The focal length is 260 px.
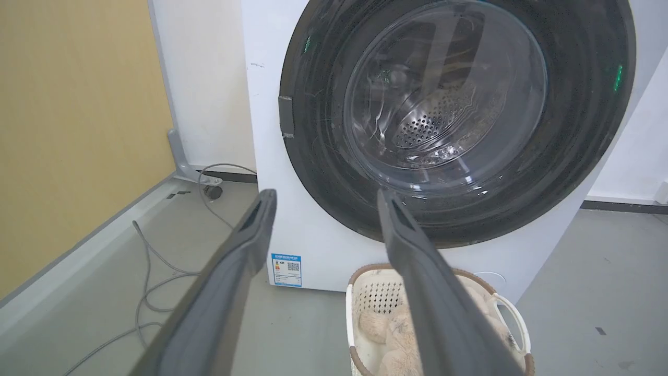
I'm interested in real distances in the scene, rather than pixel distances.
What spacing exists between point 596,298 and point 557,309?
0.469 feet

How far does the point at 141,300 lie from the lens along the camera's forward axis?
0.63 meters

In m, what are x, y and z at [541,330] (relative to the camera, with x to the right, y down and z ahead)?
(0.501, 0.357, 0.581)

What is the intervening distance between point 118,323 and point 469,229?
0.80m

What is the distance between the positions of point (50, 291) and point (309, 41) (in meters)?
0.89

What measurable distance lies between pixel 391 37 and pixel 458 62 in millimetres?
119

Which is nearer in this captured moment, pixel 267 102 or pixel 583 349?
pixel 267 102

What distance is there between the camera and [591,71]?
322 mm

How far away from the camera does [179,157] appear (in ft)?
3.40

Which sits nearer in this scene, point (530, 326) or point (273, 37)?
point (273, 37)

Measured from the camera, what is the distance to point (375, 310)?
581mm

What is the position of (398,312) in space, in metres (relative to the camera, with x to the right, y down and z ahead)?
(0.136, 0.268, 0.516)

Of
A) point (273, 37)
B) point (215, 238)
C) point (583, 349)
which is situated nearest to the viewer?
point (273, 37)

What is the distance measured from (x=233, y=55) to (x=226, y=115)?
22.5 cm

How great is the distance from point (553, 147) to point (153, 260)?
98.6cm

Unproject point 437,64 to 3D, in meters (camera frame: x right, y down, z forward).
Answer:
(0.167, -0.187, 0.402)

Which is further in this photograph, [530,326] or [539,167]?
[530,326]

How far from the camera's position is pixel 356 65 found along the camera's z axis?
386 mm

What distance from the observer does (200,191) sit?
1.06m

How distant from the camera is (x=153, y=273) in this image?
2.297ft

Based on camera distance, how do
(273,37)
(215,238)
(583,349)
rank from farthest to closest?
(215,238) → (583,349) → (273,37)

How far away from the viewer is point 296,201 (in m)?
0.50

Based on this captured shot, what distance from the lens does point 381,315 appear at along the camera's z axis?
55.6 cm
